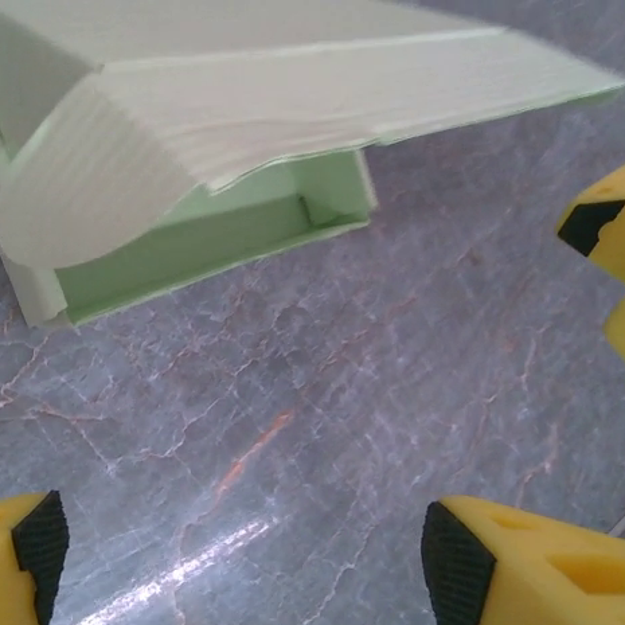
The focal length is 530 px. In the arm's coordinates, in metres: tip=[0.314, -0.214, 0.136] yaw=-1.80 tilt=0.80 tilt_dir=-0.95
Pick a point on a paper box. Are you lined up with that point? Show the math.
Paper box: at (156, 144)
Spot straight below the gripper: (61, 452)
Offset right in the image ~ -0.022 m, ignoring height (the point only appears right of the landing spot because of the viewpoint)
Offset up in the image ~ 0.061 m
Image right, in the arm's axes = (cos(yaw), sin(yaw)) = (cos(-1.80), sin(-1.80)) = (-0.227, -0.974)
Image up, in the arm's axes = (-sin(yaw), cos(yaw)) = (0.974, -0.227)
Move = offset right * image right + offset up * image up = -0.022 * (-0.227, -0.974) + 0.061 * (0.974, -0.227) = (0.064, 0.008) m
Target = tip + move = (0.314, -0.214) + (0.064, 0.008) = (0.378, -0.206) m
Length of the move = sqrt(0.064**2 + 0.008**2) = 0.064 m
Lined up (within 0.02 m)? 0.064 >= 0.02, so no
